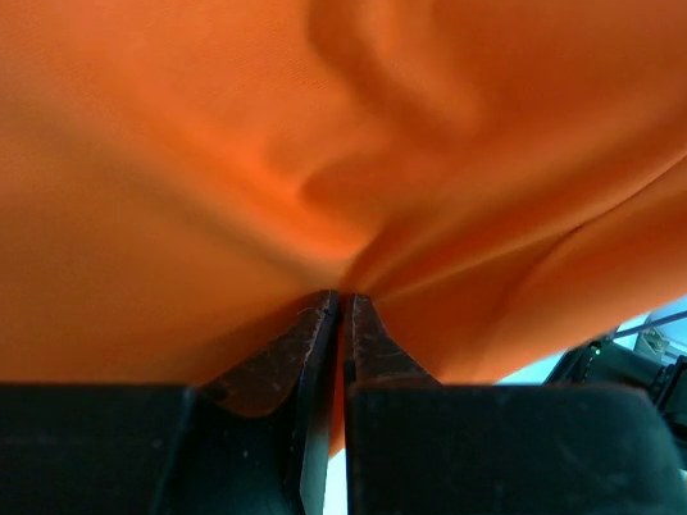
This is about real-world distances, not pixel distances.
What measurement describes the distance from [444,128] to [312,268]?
2.06 inches

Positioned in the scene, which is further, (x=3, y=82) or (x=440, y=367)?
(x=440, y=367)

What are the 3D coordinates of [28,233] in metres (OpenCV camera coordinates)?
(-0.058, -0.004, 0.093)

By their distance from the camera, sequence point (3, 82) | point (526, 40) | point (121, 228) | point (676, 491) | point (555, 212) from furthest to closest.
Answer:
point (555, 212) → point (526, 40) → point (121, 228) → point (3, 82) → point (676, 491)

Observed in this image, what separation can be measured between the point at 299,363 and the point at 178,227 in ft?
0.14

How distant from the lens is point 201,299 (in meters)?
0.12

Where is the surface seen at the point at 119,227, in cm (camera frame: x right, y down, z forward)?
(-4.5, -0.6, 10.2)

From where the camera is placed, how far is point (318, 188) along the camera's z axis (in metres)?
0.13

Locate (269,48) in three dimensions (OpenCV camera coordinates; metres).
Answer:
(-0.016, -0.046, 0.109)

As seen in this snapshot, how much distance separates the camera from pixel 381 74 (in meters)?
0.12

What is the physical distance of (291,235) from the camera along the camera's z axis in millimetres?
129

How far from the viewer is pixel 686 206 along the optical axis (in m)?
0.15

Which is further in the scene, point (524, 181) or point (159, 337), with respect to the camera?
point (524, 181)

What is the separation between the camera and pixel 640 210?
0.15 m

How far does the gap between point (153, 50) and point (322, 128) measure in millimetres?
44

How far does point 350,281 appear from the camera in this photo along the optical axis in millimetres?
147

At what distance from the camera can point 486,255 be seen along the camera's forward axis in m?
0.15

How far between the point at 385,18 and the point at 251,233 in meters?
0.06

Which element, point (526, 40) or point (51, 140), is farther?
point (526, 40)

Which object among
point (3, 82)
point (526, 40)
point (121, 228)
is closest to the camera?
point (3, 82)

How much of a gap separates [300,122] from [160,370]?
6.9cm

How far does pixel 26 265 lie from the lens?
9.5 centimetres

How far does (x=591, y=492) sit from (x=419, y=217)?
0.12 metres
